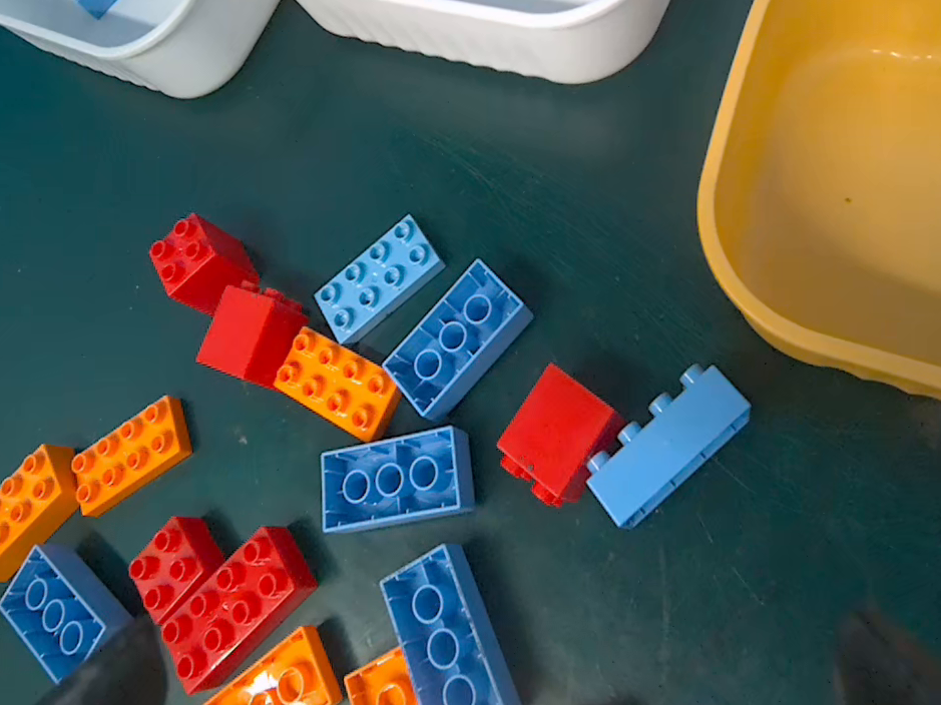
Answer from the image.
the red brick @ (554,432) grip opening (centimetres) = 3.4
the red brick @ (554,432) to the light blue brick @ (668,448) dist (centimetres) = 4.4
